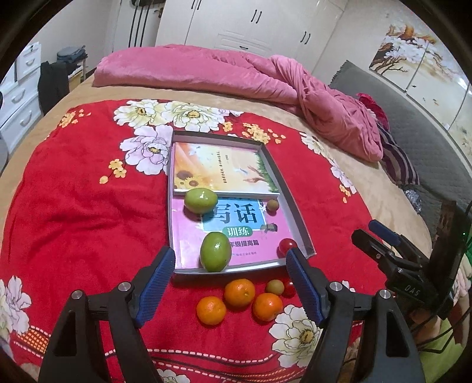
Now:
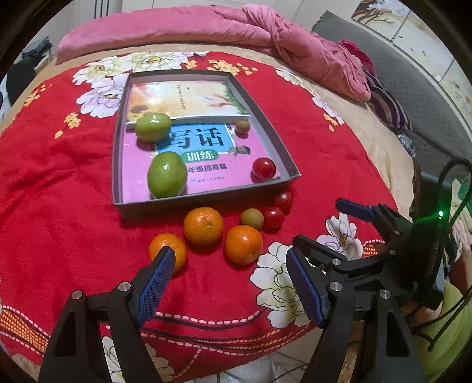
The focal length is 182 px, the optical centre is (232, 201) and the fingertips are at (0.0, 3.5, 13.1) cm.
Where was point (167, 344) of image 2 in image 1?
[201, 376]
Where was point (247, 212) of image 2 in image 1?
[272, 282]
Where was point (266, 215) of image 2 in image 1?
[286, 285]
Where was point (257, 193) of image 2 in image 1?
[281, 268]
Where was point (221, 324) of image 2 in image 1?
[244, 363]
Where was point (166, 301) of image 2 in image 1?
[204, 344]
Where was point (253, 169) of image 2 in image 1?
[279, 247]
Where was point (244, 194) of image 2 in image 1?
[271, 269]
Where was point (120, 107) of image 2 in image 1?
[167, 170]
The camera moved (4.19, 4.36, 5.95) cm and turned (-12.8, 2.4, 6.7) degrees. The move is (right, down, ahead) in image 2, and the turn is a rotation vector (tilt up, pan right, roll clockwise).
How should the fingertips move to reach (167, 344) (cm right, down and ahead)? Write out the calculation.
Match in image 1: (201, 376)
Lens distortion: too large to triangulate
Depth by eye ≈ 13.2 cm
Right of the camera ≈ -6.6 cm
Down from the camera ≈ 14.4 cm
Offset = (right, down, depth) − fingertips = (-6.6, 14.4, 13.2) − (0.0, 3.5, 13.1) = (-6.6, 10.9, 0.1) cm
Between the fingers? no
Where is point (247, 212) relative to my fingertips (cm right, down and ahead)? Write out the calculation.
Match in image 1: (272, 282)
Lens distortion: too large to triangulate
Depth by eye ≈ 20.9 cm
Right of the camera = (x − centre x) × depth / focal length = (247 − 232) × 20.9 / 182 = 1.7 cm
Down from the camera = (y − centre y) × depth / focal length = (212 − 201) × 20.9 / 182 = 1.3 cm
Offset = (right, down, depth) − fingertips = (1.7, 1.3, 20.9) − (0.0, 3.5, 13.1) = (1.7, -2.2, 7.8) cm
Between the fingers? no
